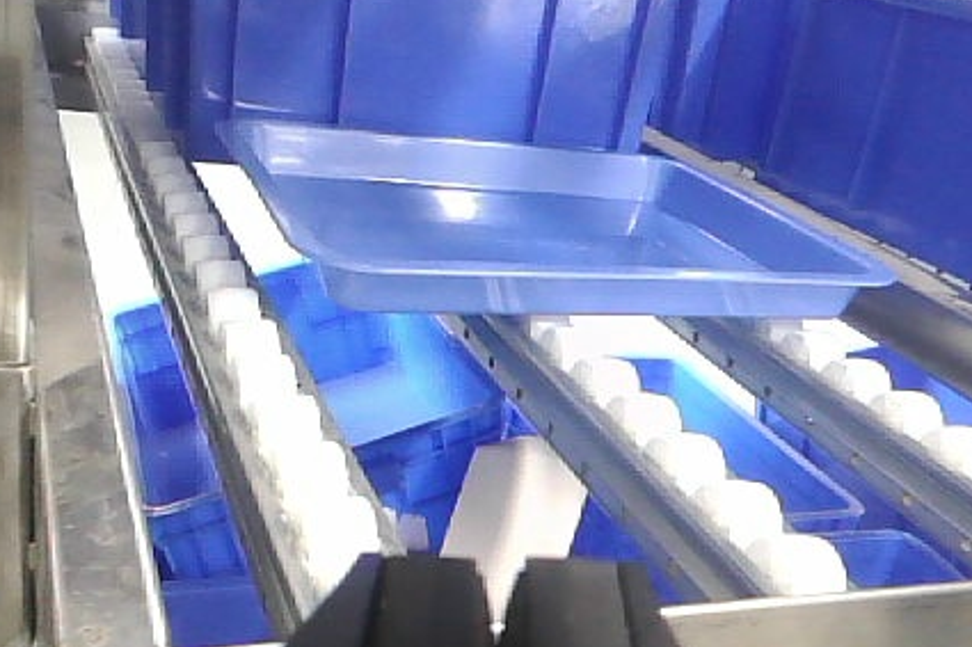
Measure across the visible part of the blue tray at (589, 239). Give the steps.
Physical size ≈ 30.0 cm
Edge pixels: (270, 211), (883, 266)
Apparent size = sqrt((883 - 270)^2 + (266 - 211)^2) = 615 px
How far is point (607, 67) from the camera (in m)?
0.775
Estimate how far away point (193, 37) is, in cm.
63.7
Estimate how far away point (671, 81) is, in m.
0.788
